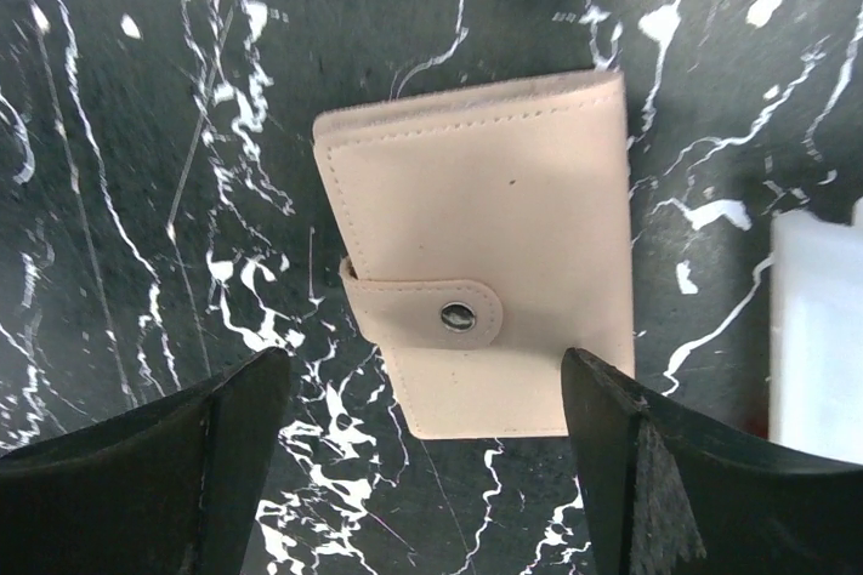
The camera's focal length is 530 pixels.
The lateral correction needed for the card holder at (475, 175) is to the right.
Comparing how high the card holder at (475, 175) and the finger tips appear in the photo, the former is higher.
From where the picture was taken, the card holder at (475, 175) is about 12.3 centimetres away.
